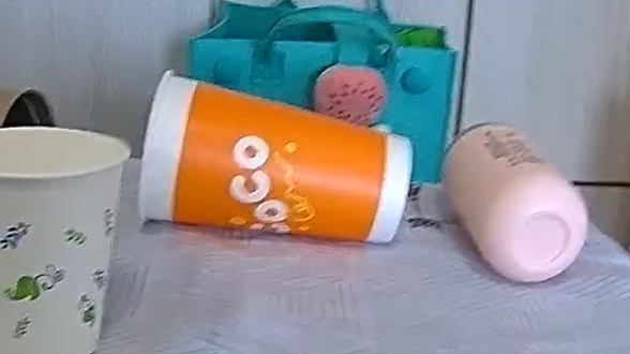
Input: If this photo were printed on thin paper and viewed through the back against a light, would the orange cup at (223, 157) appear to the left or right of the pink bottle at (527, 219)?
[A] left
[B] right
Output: [B]
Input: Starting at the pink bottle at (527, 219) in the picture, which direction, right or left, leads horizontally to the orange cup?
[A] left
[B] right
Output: [A]
